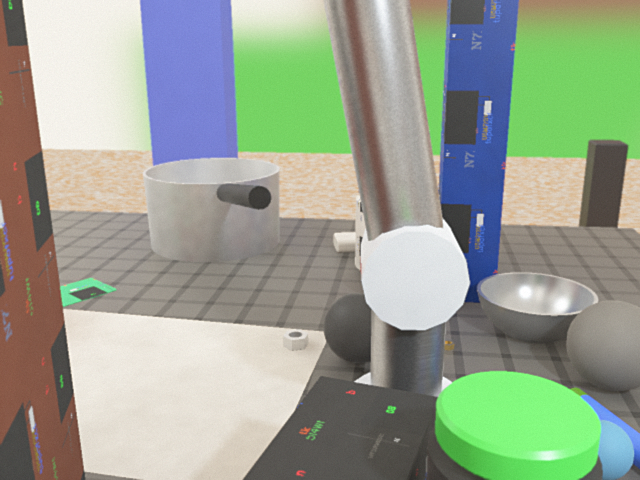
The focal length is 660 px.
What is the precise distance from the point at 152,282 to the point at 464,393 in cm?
51.1

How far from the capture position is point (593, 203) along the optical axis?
170.9cm

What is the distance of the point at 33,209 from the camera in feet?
0.946

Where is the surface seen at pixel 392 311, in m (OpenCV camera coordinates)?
(0.041, 0.040, 0.372)

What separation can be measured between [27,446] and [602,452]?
304 mm

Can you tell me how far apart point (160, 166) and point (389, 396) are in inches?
23.75

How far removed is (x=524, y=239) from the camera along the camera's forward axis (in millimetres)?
859

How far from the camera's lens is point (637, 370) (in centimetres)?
46.0

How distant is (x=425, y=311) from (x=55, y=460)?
0.667ft

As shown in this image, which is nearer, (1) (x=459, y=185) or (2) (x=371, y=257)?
(2) (x=371, y=257)

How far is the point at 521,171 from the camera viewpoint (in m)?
4.349

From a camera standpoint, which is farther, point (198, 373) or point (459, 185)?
point (459, 185)

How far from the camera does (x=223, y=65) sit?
6.500ft

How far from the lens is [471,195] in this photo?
0.625 m

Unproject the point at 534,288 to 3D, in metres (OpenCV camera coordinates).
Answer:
(0.203, 0.046, 0.622)

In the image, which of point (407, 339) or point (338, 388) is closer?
point (338, 388)

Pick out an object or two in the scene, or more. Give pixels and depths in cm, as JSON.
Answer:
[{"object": "ball", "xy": [607, 345], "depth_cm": 46.2}, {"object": "bowl", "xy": [535, 300], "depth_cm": 62.0}]

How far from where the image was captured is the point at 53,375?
0.307m
